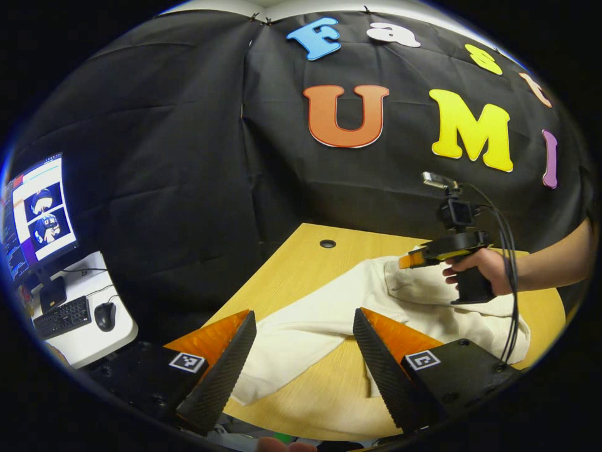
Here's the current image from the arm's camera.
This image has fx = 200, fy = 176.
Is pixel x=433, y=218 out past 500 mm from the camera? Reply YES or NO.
YES

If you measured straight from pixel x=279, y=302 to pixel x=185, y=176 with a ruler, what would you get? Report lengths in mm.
586 mm

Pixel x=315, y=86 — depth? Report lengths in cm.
59.2 cm

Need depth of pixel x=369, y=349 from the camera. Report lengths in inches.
3.8 in

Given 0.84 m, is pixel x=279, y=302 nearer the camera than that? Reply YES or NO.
YES

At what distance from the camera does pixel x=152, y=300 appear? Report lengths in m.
0.639 m

